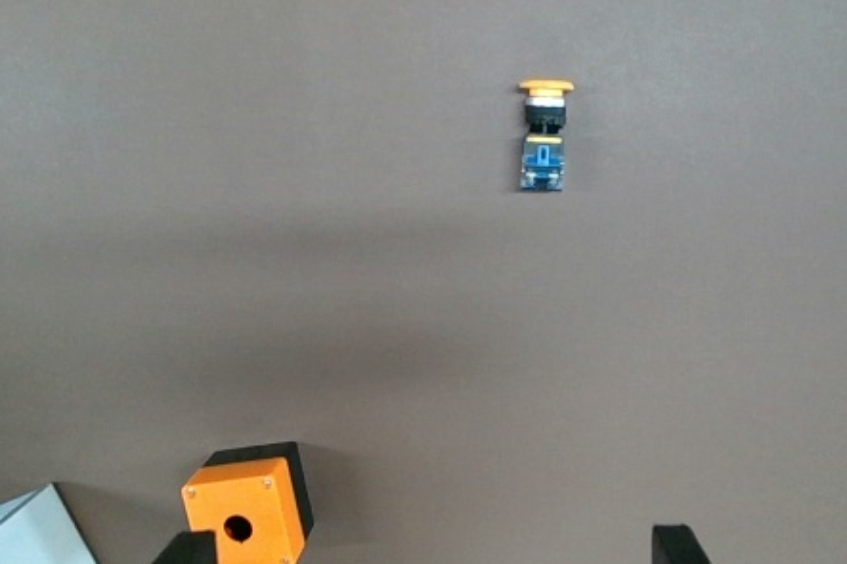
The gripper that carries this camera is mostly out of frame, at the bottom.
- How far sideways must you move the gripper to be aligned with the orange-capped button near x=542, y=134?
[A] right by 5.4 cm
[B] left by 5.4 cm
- A
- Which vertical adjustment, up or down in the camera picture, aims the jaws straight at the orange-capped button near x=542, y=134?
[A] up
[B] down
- A
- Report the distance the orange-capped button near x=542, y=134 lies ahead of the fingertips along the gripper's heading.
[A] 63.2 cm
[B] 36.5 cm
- B
